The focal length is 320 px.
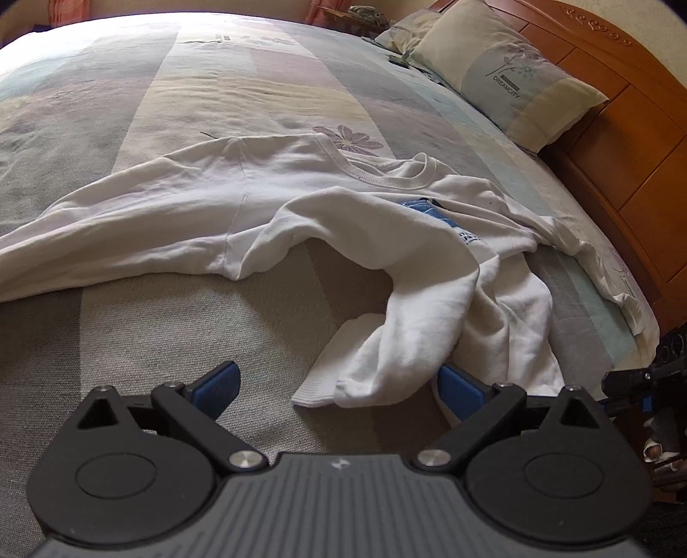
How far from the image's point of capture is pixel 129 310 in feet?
0.549

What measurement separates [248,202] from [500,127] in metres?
0.895

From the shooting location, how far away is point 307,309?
0.216 m

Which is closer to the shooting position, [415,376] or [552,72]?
[415,376]

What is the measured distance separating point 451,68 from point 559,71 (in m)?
0.374

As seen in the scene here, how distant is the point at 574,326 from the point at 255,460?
0.429 meters

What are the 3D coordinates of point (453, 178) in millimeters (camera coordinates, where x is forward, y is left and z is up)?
(390, -151, 149)

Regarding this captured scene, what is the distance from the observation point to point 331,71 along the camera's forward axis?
566 mm

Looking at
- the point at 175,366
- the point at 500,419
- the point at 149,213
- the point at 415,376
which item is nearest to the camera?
the point at 500,419

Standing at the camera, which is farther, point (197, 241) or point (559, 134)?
point (559, 134)

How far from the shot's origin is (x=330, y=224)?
198 millimetres

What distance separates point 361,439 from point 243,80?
50.4cm

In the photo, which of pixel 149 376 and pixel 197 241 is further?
pixel 197 241

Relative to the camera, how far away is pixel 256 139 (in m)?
0.299

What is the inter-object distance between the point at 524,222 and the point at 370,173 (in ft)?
0.798

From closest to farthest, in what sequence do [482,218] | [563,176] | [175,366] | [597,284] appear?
[175,366] → [482,218] → [597,284] → [563,176]

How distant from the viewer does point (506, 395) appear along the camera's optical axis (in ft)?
0.282

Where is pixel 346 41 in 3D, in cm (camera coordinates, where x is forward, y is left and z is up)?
(96.7, -2.4, 96.2)

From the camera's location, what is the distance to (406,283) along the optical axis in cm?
19.6

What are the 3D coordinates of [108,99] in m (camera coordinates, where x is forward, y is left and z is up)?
(0.282, 0.305, 0.251)

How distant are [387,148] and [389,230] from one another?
27.6 cm

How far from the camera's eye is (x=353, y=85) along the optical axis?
54.1cm

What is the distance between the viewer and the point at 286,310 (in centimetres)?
21.0
